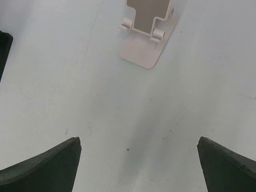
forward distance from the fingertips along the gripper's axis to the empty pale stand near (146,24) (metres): 0.212
